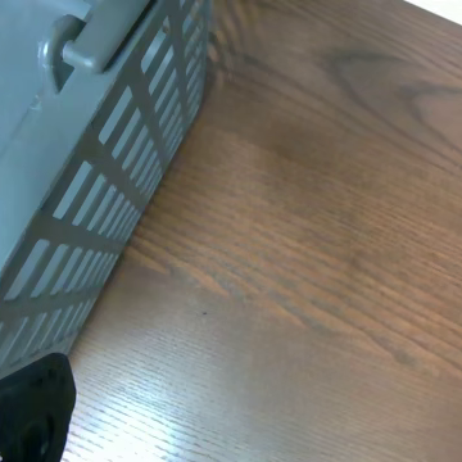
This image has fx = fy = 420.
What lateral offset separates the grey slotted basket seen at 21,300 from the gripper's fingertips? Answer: 0.103 m to the left
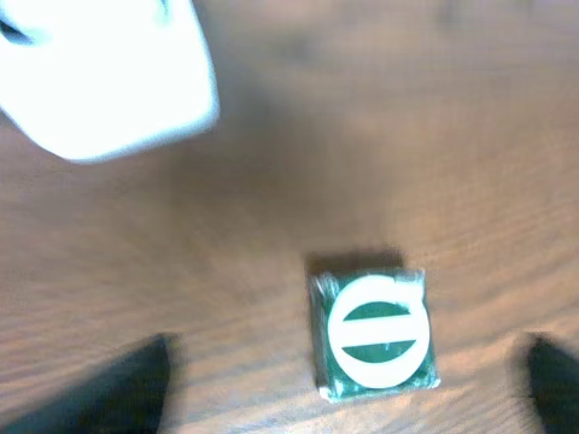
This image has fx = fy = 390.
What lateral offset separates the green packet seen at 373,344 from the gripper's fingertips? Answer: 0.015 m to the right
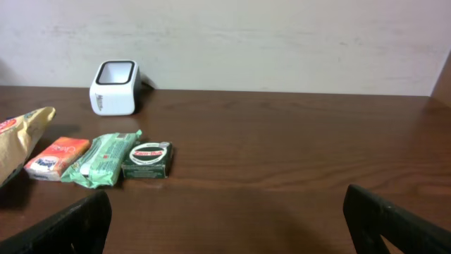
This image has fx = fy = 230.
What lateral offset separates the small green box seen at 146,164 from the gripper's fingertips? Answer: 0.110 m to the left
